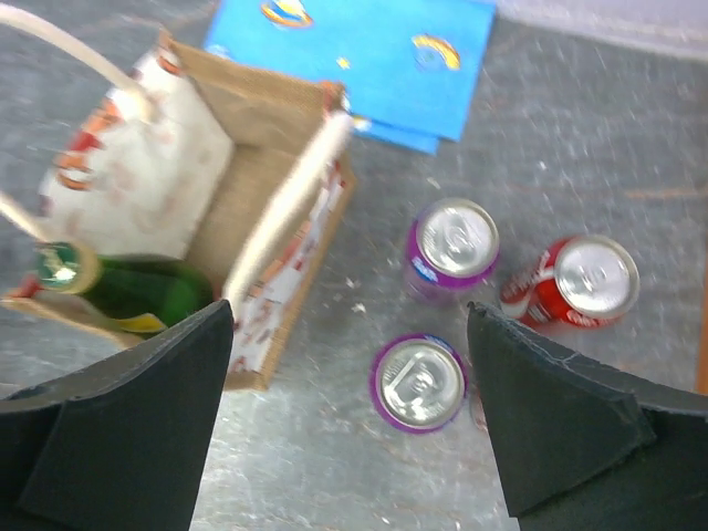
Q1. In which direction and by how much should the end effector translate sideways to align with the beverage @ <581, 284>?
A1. right 15.0 cm

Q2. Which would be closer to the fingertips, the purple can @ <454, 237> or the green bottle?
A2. the purple can

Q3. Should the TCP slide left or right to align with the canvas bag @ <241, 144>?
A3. left

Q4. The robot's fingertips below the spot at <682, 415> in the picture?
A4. no

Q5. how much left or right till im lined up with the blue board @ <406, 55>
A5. right 5.8 cm

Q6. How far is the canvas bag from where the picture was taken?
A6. 42.8 cm

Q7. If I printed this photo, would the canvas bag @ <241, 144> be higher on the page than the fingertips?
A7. yes

